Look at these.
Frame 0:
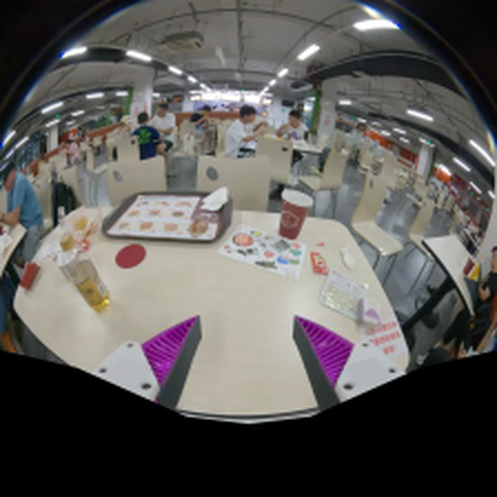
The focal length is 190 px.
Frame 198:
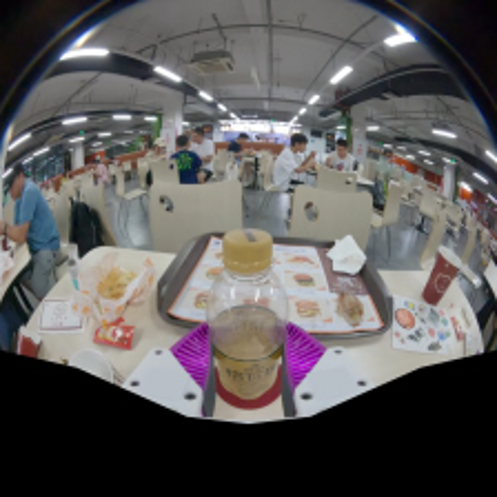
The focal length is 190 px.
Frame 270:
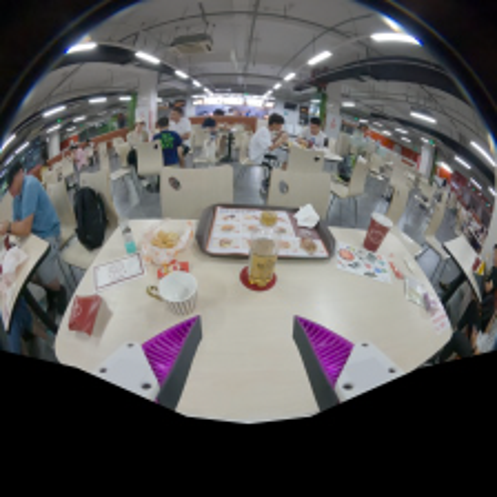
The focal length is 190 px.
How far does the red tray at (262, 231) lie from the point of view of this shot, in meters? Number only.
0.367
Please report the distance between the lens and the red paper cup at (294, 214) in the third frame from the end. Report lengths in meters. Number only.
0.506
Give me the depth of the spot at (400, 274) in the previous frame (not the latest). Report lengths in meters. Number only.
0.389
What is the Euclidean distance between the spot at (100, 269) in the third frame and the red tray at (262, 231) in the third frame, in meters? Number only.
0.465
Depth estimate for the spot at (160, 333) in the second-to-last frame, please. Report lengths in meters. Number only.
0.253
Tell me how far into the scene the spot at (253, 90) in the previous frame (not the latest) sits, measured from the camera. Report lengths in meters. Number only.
4.604
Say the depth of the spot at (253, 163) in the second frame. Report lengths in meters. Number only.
3.741
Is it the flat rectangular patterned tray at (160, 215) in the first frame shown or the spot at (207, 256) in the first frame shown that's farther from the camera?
flat rectangular patterned tray at (160, 215) in the first frame shown
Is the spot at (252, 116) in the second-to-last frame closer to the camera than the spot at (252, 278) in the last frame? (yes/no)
no
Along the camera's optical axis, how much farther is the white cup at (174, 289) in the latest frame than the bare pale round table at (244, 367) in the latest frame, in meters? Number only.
0.093
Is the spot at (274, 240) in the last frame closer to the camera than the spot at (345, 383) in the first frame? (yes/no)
no
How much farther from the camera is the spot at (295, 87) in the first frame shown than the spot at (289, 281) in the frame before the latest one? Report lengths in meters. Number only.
4.804
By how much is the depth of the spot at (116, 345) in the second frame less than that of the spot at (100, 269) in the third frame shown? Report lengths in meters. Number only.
0.222
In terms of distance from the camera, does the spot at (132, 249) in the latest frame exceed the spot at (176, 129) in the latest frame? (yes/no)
no
